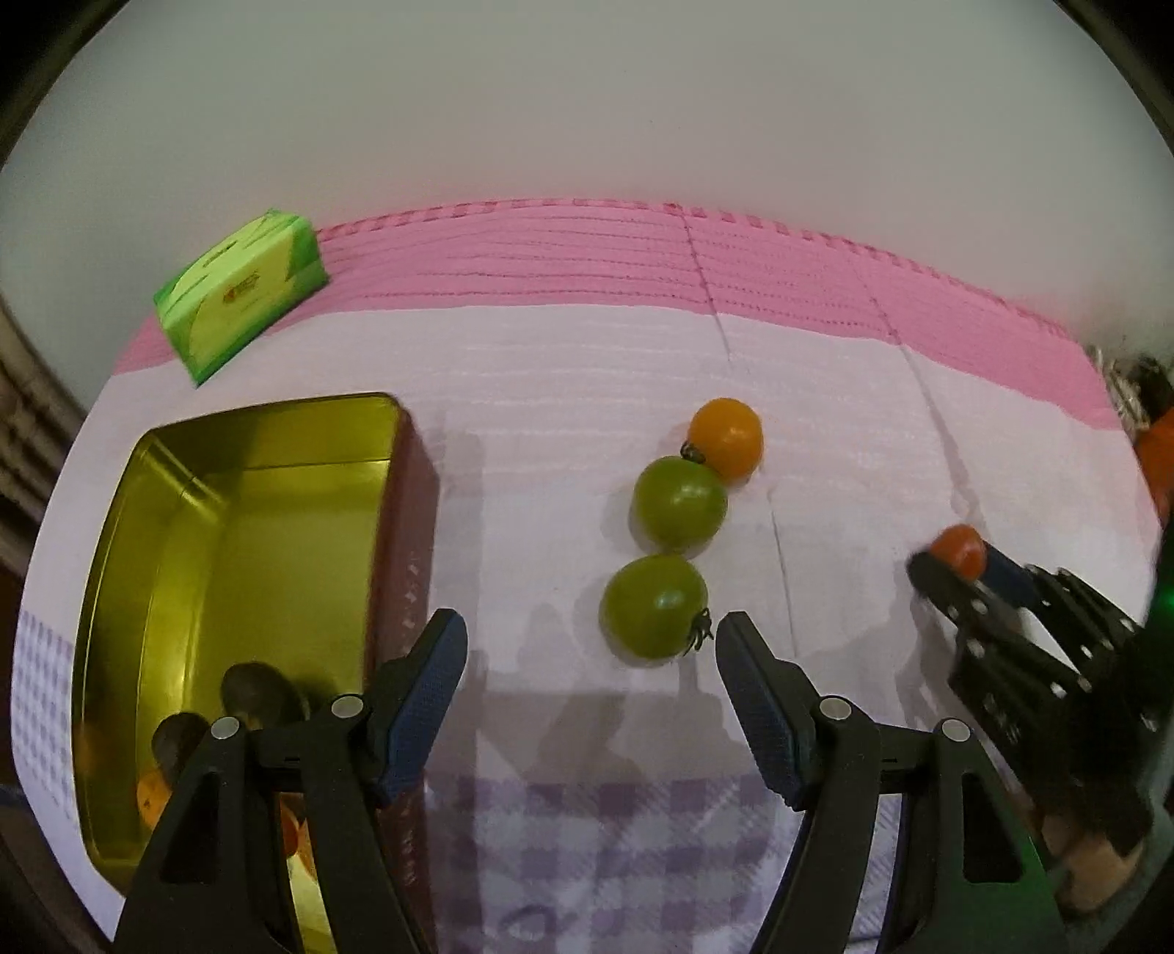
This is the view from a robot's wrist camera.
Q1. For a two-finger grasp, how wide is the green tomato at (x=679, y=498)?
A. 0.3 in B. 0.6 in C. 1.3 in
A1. C

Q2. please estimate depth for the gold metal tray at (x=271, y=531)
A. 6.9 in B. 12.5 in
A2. A

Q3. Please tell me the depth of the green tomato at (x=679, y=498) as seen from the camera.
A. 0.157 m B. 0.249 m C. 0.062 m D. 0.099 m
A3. A

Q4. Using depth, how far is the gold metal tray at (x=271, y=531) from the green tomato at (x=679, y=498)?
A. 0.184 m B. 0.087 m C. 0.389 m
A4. A

